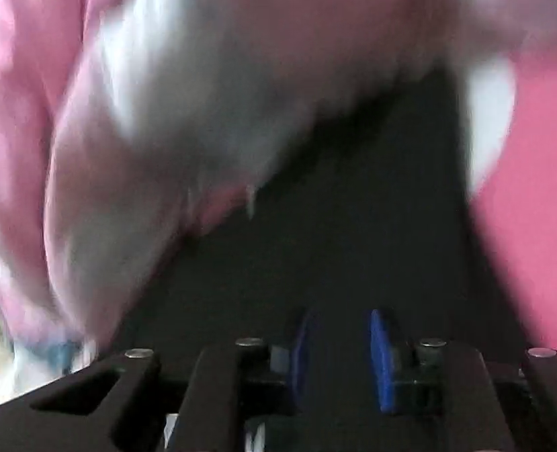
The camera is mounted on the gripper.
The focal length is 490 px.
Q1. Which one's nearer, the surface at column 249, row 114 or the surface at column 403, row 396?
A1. The surface at column 403, row 396

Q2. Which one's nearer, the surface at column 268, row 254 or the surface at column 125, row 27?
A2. The surface at column 125, row 27

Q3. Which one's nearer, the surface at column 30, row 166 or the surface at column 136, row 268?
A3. The surface at column 30, row 166

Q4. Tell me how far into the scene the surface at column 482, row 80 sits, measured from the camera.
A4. ~228 mm

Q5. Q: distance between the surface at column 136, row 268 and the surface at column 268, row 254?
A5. ~211 mm

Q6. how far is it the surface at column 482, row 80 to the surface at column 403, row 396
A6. ~187 mm

